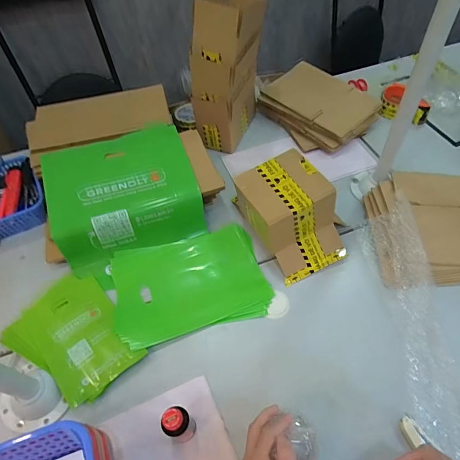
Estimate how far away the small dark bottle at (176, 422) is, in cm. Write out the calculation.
Edge pixels: (178, 405), (178, 442)
True size: about 5.6 cm
Size in pixels = 442 - 405 = 37 px
Focal length: about 340 px
Depth = focal length * true size / size in pixels = 340 * 5.6 / 37 = 51.5 cm
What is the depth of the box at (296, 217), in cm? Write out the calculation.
Edge pixels: (268, 160), (323, 269)
True size: about 25.7 cm
Size in pixels = sqrt((323 - 268)^2 + (269 - 160)^2) = 122 px
Depth = focal length * true size / size in pixels = 340 * 25.7 / 122 = 71.6 cm
